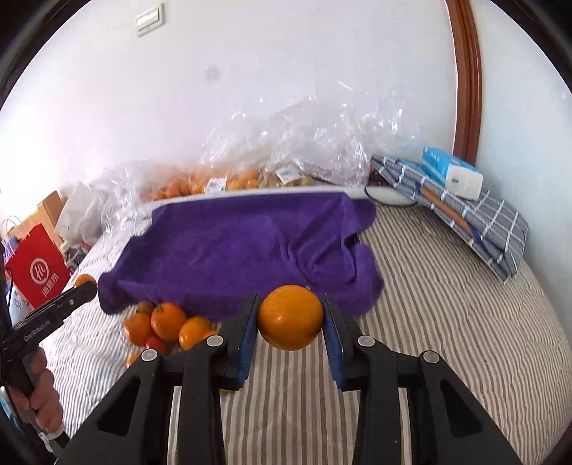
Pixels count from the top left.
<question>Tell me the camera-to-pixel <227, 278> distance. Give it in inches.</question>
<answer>roughly 10.4 inches</answer>
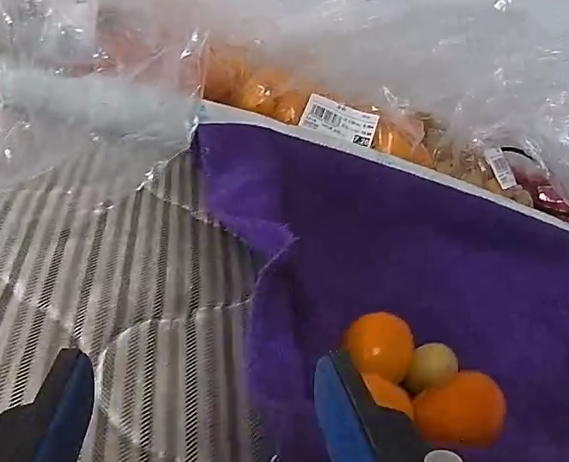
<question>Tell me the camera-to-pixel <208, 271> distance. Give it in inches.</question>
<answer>roughly 9.8 inches</answer>
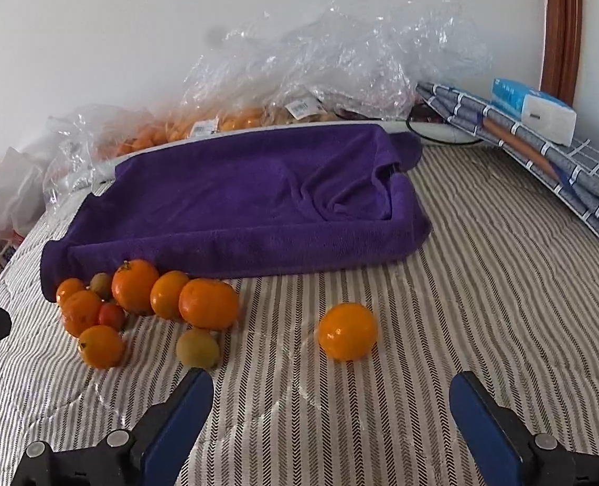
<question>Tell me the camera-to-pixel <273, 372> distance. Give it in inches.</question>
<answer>roughly 7.1 inches</answer>
